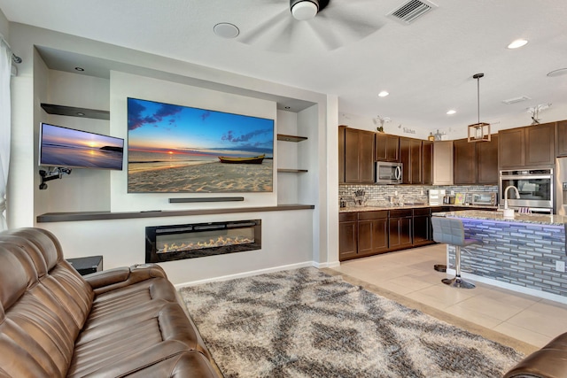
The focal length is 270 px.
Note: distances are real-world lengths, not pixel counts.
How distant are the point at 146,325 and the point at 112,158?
2.16m

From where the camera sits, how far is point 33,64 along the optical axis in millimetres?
2594

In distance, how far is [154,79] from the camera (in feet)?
11.1

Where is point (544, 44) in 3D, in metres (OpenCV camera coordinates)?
(2.79, -1.54, 2.87)

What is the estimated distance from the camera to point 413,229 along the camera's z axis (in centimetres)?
565

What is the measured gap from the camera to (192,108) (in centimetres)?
359

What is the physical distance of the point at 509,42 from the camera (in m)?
2.83

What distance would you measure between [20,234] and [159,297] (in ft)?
2.85

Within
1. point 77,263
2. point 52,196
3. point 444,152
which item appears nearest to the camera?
point 77,263

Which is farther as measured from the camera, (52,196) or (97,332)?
(52,196)

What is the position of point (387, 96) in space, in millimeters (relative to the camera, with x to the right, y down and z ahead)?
(1764, -1562, 4547)

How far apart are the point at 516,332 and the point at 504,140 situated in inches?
179

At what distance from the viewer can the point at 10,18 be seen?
2.47 metres

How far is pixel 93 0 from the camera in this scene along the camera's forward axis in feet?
7.37

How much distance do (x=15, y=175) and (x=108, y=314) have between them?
6.03ft

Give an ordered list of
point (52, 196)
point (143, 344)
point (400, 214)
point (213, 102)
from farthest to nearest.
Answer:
1. point (400, 214)
2. point (213, 102)
3. point (52, 196)
4. point (143, 344)

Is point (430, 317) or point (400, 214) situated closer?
point (430, 317)

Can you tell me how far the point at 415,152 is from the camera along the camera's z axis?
6238 mm

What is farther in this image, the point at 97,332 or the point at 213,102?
the point at 213,102

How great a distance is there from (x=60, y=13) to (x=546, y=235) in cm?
557

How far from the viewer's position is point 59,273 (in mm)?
1678

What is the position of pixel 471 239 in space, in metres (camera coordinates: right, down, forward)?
(2.50, 0.67, 3.57)

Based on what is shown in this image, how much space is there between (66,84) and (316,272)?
13.3 ft
